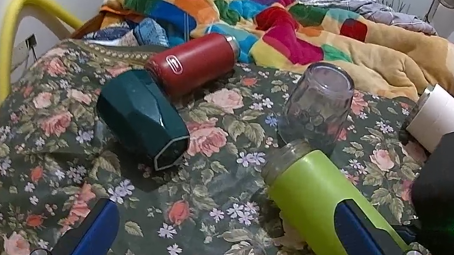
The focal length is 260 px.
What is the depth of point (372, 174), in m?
0.259
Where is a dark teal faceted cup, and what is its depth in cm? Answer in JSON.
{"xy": [141, 118], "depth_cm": 21.5}
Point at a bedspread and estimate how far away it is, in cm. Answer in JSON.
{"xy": [184, 228], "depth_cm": 21.2}
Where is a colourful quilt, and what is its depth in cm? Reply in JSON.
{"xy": [268, 9], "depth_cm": 66.9}
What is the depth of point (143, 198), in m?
0.226
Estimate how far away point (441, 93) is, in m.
0.248
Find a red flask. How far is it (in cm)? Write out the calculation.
Pixel: (192, 63)
Edge pixels: (184, 43), (207, 83)
Apparent span = √((207 − 184)² + (83 − 43)²) = 46 px
Real span ≈ 5.6 cm
Depth = focal length × real span ÷ apparent span = 260 × 5.6 ÷ 46 = 31.7 cm
